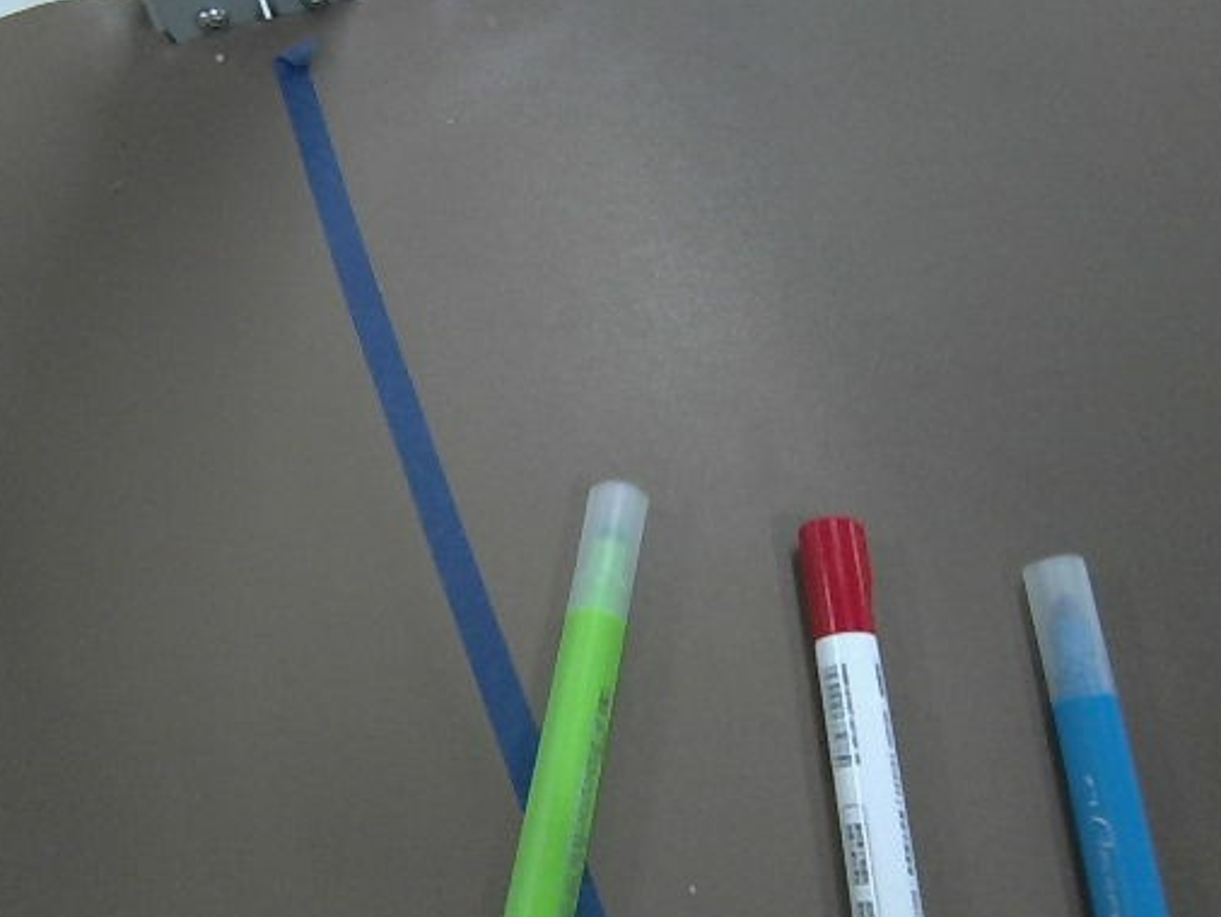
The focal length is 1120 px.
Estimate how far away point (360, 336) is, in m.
0.321
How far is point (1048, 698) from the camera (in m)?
0.280
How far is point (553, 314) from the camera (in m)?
0.324
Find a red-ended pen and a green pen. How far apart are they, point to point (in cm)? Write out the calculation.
Red-ended pen: pixel (836, 561), depth ≈ 28.1 cm
Green pen: pixel (558, 824), depth ≈ 25.6 cm
Offset across the image ≈ 9.0 cm
Depth offset = 28.1 - 25.6 = 2.5 cm
Total distance = sqrt(offset across the image^2 + depth offset^2) = sqrt(9.0^2 + 2.5^2) = 9.3 cm
